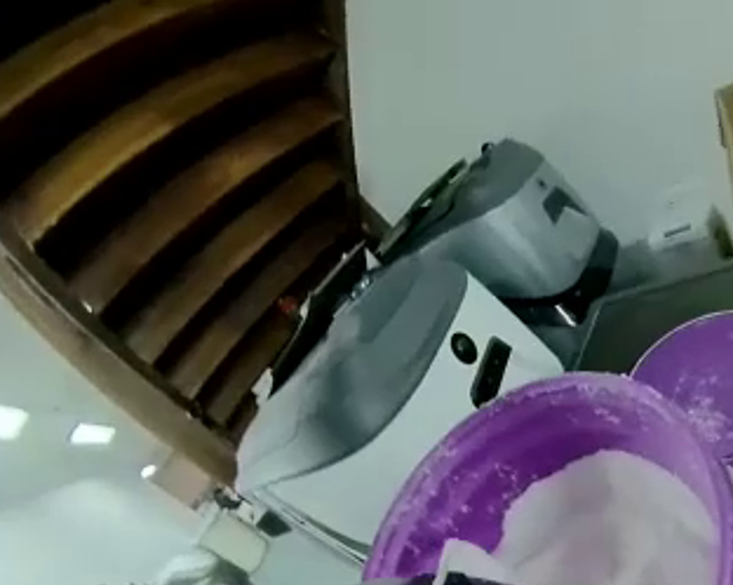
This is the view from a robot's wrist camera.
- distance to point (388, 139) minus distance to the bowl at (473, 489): 137.9 centimeters.
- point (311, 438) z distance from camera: 44.5 centimeters.
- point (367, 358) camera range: 46.5 centimeters.
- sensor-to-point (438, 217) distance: 95.3 centimeters.
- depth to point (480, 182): 92.0 centimeters.
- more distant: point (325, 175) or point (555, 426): Point (325, 175).
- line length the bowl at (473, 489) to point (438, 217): 84.9 centimeters.
